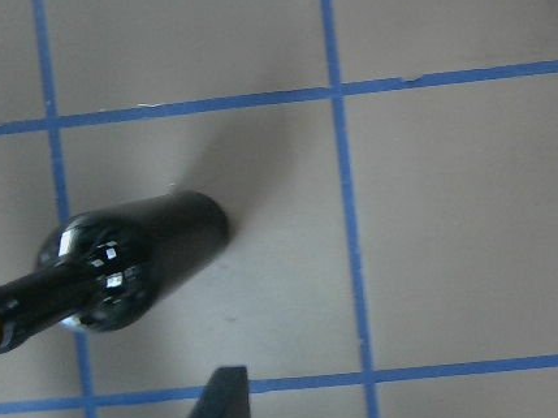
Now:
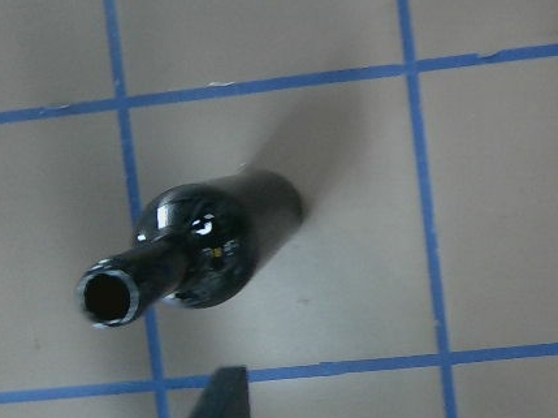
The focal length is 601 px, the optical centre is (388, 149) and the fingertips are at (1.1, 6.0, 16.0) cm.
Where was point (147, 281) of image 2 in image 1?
[30, 310]
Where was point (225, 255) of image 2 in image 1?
[126, 281]
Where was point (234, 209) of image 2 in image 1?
[138, 235]
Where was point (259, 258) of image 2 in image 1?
[164, 282]
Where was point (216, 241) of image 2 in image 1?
[117, 267]
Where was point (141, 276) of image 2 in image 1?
[23, 306]
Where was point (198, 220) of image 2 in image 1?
[100, 247]
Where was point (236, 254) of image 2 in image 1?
[138, 279]
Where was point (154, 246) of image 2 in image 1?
[45, 274]
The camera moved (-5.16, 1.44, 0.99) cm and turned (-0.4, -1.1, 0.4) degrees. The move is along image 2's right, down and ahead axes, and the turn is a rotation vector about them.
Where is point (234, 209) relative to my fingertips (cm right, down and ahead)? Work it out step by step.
Same point in image 1: (138, 235)
Lens distortion: small
Corrected for the turn = (138, 235) rotated by (0.4, 1.1, -0.4) degrees = (152, 232)
Shift in x = 152 - 234 = -82 px
Pixels from centre = 152 - 388 = -236 px
Depth = (focal length · move right - pixels from centre · move ahead) / shift = (601 · (-5.16) - (-236) · 0.99) / (-82) = (-3101.16 - (-233.64)) / (-82) = -2867.52 / (-82) = 35.0 cm
Right of the camera = (x - centre x) · depth / focal length = (234 - 388) · 35.0 / 601 = -9.0 cm
Down from the camera = (y - centre y) · depth / focal length = (209 - 149) · 35.0 / 601 = 3.5 cm
From the fingertips = (right, down, depth) - fingertips = (-9.0, 3.5, 35.0) - (1.1, 6.0, 16.0) = (-10.1, -2.5, 19.0) cm
If I closed now, would that point be between the fingertips? no
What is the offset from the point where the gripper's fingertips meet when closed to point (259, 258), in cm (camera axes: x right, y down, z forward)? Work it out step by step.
Same point in image 1: (164, 282)
Lens distortion: small
Corrected for the turn = (164, 282) rotated by (0.4, 1.1, -0.4) degrees = (178, 278)
Shift in x = 178 - 259 = -81 px
Pixels from centre = 178 - 388 = -210 px
Depth = (focal length · move right - pixels from centre · move ahead) / shift = (601 · (-5.16) - (-210) · 0.99) / (-81) = (-3101.16 - (-207.9)) / (-81) = -2893.26 / (-81) = 35.7 cm
Right of the camera = (x - centre x) · depth / focal length = (259 - 388) · 35.7 / 601 = -7.7 cm
Down from the camera = (y - centre y) · depth / focal length = (258 - 149) · 35.7 / 601 = 6.5 cm
From the fingertips = (right, down, depth) - fingertips = (-7.7, 6.5, 35.7) - (1.1, 6.0, 16.0) = (-8.8, 0.5, 19.7) cm
If I closed now, would that point be between the fingertips? no
